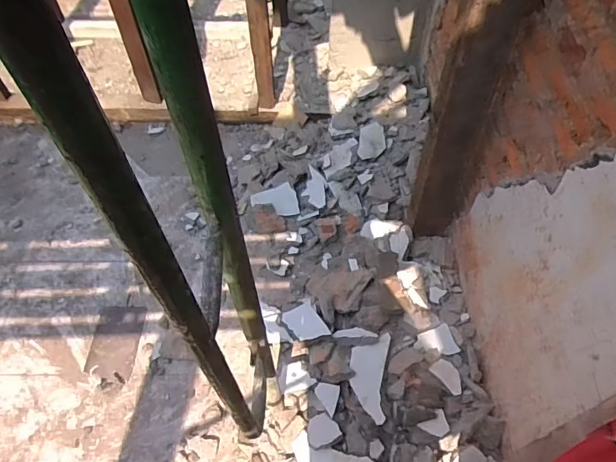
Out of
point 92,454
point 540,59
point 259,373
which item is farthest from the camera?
point 92,454

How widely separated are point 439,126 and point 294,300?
2.290 ft

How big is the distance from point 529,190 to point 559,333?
29.9 cm

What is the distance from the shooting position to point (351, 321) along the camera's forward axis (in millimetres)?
1383

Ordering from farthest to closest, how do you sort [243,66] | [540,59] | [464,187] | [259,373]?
[243,66]
[464,187]
[540,59]
[259,373]

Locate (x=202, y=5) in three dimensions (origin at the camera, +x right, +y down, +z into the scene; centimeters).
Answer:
(-55.5, -119.2, 243.8)

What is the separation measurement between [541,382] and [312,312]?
63.1 cm

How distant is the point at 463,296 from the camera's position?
140.7 centimetres

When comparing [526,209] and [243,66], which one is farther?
[243,66]

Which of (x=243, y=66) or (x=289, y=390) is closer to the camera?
(x=289, y=390)

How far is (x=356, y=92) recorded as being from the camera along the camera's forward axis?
1892 millimetres

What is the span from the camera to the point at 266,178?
171.9 centimetres

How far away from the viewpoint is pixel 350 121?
1807 mm

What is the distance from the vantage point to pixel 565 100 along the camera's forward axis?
884mm

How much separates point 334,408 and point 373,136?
100.4 cm

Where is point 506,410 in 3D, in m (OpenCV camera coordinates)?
(0.485, 0.439, 1.127)

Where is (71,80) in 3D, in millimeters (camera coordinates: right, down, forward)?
(-99, -63, 193)

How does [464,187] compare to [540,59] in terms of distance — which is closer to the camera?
[540,59]

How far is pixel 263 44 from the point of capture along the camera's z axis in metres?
1.650

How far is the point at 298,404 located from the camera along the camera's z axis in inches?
50.41

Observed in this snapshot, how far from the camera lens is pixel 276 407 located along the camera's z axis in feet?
4.172

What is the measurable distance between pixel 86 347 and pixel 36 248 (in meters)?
0.473

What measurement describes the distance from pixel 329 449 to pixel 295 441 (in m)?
0.108
